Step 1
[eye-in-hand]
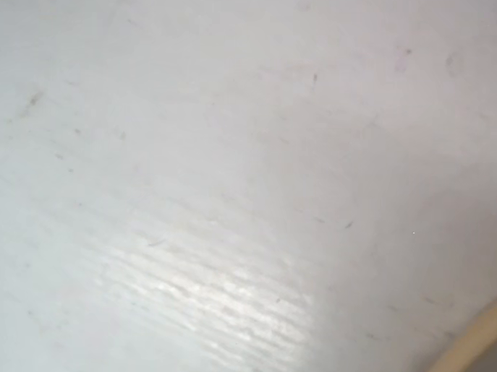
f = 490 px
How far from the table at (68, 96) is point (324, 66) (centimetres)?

The table at (68, 96) lies at a distance from point (324, 66) of about 5.6 centimetres.

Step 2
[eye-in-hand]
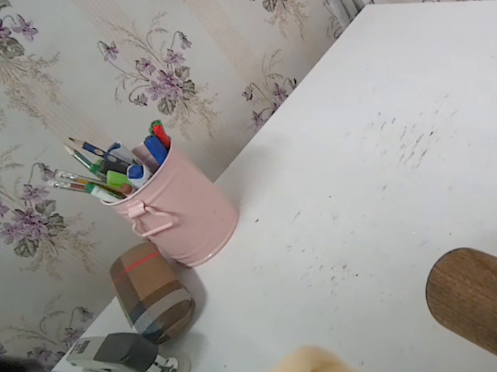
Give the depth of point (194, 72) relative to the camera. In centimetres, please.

The z-distance from the camera to point (194, 72) is 74.3 centimetres.

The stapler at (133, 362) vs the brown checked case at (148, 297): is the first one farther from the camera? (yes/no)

No

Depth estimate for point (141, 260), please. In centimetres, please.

The z-distance from the camera to point (141, 260) is 61.6 centimetres.

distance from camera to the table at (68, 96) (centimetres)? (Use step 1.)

The table at (68, 96) sits 12.2 centimetres from the camera.

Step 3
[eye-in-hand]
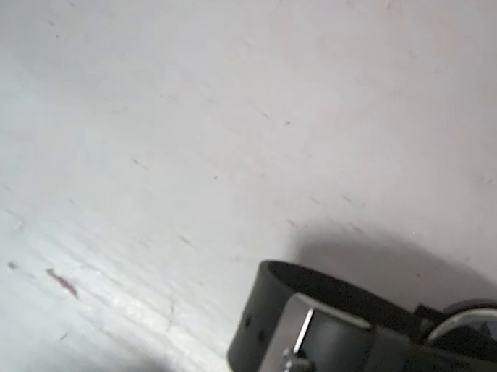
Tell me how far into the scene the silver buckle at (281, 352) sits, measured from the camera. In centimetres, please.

The silver buckle at (281, 352) lies at roughly 8.9 centimetres from the camera.

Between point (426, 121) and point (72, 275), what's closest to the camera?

The nearer to the camera, of point (426, 121) and point (72, 275), is point (426, 121).

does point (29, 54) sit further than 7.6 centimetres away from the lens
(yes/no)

Yes

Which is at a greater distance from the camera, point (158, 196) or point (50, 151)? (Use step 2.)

Depth comparison of point (158, 196) and point (50, 151): the farther is point (50, 151).

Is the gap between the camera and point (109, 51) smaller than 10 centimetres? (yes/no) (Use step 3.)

No

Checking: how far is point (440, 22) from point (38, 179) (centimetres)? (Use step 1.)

From point (440, 22) to point (38, 179) it is 9.4 centimetres.

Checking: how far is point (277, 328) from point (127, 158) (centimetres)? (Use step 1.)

A string stretched from point (277, 328) to point (127, 158) would measure 4.9 centimetres.

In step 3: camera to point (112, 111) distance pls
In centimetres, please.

Relative to the camera, point (112, 111) sits at a depth of 14.1 centimetres.

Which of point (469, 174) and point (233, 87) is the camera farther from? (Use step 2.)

Between point (469, 174) and point (233, 87), the more distant from the lens is point (233, 87).

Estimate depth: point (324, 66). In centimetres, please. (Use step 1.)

From the lens, point (324, 66) is about 10.3 centimetres away.

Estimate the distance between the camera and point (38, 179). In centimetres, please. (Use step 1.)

Measured from the camera, point (38, 179) is 12.7 centimetres away.

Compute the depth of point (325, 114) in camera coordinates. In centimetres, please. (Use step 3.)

The picture puts point (325, 114) at a depth of 12.6 centimetres.

